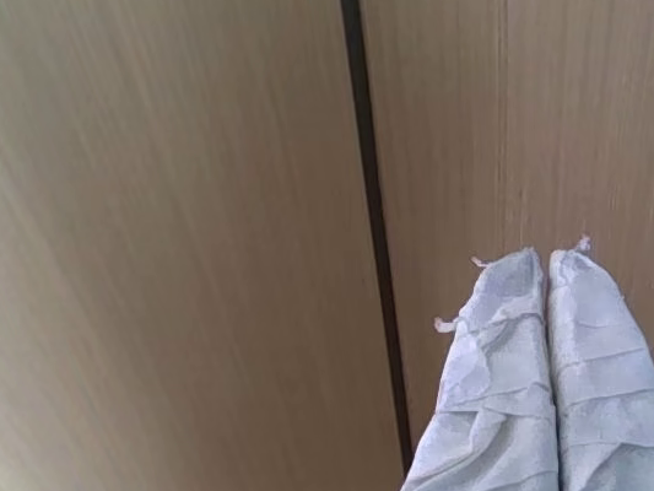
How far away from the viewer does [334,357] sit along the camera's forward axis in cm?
44.4

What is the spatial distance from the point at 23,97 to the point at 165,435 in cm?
25.0

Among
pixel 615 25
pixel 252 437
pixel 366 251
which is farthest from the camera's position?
pixel 252 437

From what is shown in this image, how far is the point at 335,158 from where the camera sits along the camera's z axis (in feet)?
1.160

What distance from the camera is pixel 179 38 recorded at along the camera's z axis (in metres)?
0.332

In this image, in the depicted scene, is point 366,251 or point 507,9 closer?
point 507,9

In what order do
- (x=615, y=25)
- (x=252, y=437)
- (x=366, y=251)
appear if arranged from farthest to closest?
1. (x=252, y=437)
2. (x=366, y=251)
3. (x=615, y=25)

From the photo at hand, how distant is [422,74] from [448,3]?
0.031m

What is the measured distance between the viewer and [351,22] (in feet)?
1.014

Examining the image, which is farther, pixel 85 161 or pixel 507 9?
pixel 85 161

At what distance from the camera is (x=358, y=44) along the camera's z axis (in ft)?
1.032

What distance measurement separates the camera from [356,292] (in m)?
0.407

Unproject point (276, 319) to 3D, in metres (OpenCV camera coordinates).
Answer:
(-0.025, 0.040, 0.433)

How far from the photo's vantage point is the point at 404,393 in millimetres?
455

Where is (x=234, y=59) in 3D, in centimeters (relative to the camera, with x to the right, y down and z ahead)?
(-3.4, -7.2, 33.1)

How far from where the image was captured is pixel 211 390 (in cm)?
49.0

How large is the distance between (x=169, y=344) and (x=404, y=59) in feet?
0.759

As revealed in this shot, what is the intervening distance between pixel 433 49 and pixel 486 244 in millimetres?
100

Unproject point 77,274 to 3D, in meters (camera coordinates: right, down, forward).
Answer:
(-0.127, 0.017, 0.442)

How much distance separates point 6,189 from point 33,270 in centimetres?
5.5

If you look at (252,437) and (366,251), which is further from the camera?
(252,437)

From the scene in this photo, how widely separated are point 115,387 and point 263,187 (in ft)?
0.664

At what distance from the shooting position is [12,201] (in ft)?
1.359
